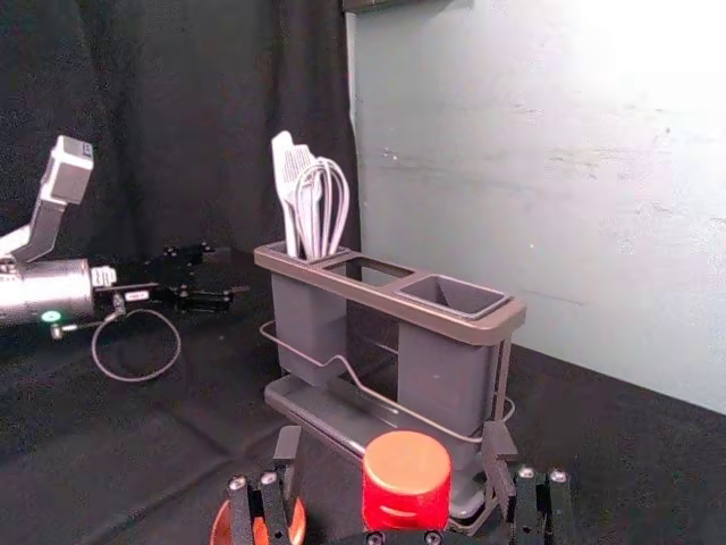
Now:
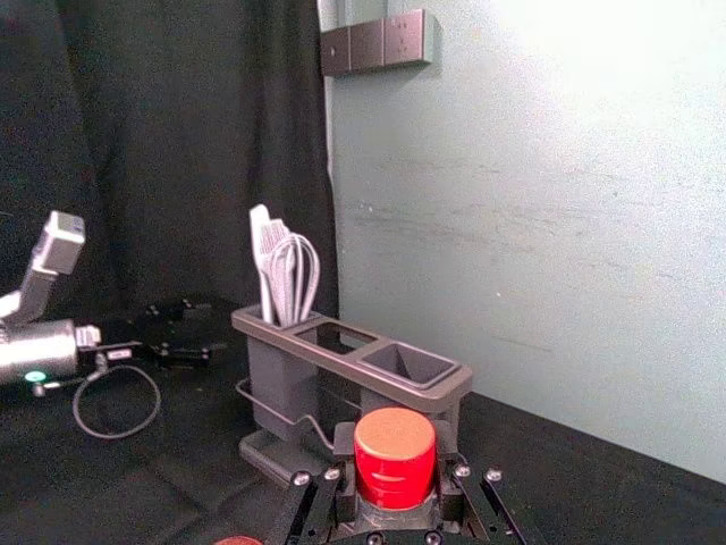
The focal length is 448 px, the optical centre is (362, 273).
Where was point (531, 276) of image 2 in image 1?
[567, 225]
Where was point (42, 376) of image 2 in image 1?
[58, 316]
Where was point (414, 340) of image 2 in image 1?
hidden
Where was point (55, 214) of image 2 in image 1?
[60, 138]
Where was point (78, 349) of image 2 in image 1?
[94, 289]
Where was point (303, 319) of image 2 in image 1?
[331, 254]
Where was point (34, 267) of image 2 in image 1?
[42, 196]
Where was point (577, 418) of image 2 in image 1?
[612, 374]
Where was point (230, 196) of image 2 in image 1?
[248, 144]
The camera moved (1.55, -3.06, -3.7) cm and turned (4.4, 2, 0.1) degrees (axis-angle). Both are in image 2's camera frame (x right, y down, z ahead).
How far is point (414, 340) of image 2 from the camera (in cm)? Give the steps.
In image 1: hidden, so can't triangulate
Estimated depth ≈ 102.7 cm
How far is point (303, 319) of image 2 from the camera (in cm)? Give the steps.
In image 1: (331, 254)
Lens distortion: small
Corrected for the turn = (331, 254) rotated by (-4.4, -2, -0.1) degrees = (315, 288)
Parallax in y = 288 - 319 = -31 px
Pixels from centre = 288 - 273 = 15 px
Depth = (focal length * move down - pixels from centre * move ahead) / parallax = (448 * (-3.06) - 15 * (-3.7)) / (-31) = (-1370.88 - (-55.5)) / (-31) = -1315.38 / (-31) = 42.4 cm
